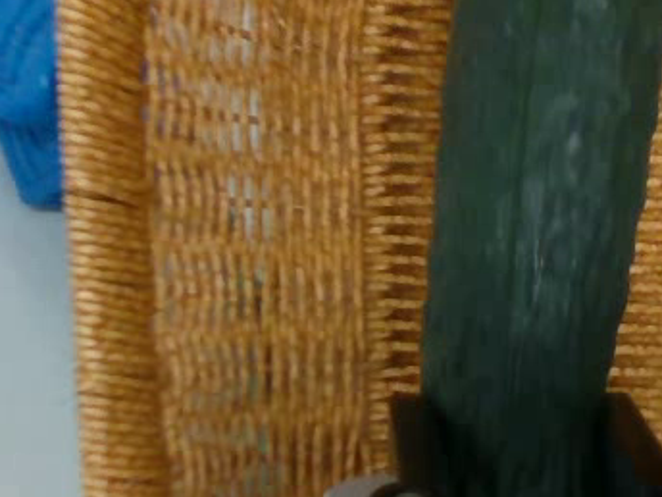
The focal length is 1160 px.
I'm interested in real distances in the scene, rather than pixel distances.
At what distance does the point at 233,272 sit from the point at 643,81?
0.14 meters

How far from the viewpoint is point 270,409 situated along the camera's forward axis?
30.0 cm

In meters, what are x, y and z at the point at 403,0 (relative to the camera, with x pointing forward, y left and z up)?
(0.304, -0.018, 0.063)

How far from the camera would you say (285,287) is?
0.30 metres

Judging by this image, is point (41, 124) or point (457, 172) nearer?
point (457, 172)

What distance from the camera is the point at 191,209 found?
0.945ft

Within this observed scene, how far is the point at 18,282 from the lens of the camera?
48.6cm

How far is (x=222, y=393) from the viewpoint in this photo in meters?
0.29

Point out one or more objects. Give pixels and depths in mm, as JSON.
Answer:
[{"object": "cucumber", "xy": [545, 216], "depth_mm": 176}]

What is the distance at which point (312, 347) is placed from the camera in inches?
11.95

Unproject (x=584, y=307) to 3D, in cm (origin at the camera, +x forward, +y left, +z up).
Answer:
(17.9, -3.9, -0.9)

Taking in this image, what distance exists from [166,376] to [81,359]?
2.6 cm

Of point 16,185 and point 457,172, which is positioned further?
point 16,185

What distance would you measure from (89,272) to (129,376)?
0.088 feet

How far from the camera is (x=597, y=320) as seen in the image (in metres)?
0.18

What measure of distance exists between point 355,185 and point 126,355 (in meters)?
0.08

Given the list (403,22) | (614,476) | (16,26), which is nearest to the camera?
(614,476)

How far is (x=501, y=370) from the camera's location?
180 millimetres
